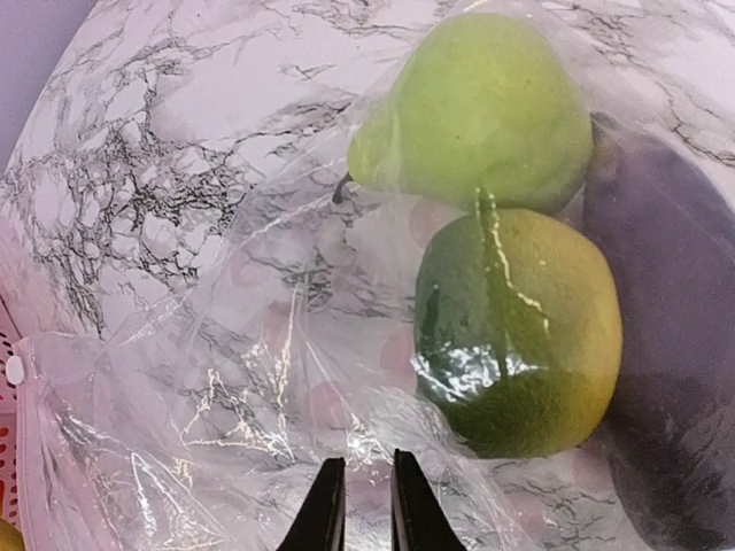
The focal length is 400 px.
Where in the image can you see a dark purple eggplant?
(666, 346)

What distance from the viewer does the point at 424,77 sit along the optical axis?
0.108 m

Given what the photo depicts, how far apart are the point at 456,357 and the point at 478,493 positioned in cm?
8.6

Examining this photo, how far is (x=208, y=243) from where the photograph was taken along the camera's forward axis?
7.89 inches

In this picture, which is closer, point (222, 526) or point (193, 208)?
point (222, 526)

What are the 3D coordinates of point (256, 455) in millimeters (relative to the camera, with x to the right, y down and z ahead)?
(-48, 85, 168)

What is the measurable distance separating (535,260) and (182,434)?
188mm

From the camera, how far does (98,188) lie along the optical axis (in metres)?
0.253

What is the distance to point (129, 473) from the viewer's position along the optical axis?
0.630ft

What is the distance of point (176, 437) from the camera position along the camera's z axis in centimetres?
18.4

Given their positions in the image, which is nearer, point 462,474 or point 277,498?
point 462,474

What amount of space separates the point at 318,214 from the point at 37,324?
27.2cm

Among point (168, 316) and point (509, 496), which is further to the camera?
point (168, 316)

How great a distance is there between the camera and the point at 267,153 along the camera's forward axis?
0.200 metres

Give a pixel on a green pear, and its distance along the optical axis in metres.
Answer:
(482, 109), 0.098 metres

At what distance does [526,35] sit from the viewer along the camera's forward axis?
3.83 inches

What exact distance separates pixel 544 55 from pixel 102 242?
0.276m

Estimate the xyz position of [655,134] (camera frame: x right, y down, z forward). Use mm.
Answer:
(133, -62, 136)

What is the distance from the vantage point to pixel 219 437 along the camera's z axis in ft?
0.577
